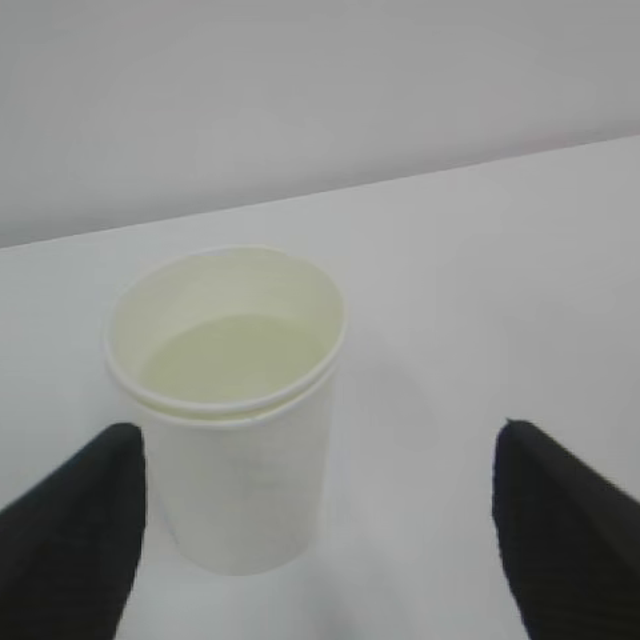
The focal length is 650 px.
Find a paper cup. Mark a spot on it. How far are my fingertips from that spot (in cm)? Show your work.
Where the fingertips would meet: pixel (320, 471), depth ≈ 12.0 cm
Paper cup: pixel (226, 339), depth ≈ 22.1 cm
Forward = object depth - fingertip depth = 22.1 - 12.0 = 10.1 cm
Right of the fingertips ≈ -3.0 cm
Down from the fingertips ≈ -1.8 cm
Straight-line distance = sqrt(forward^2 + right^2 + down^2) = sqrt(10.1^2 + (-3.0)^2 + (-1.8)^2) = 10.7 cm
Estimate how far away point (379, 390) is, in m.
0.287
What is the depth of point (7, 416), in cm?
27.7
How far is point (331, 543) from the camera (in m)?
0.226
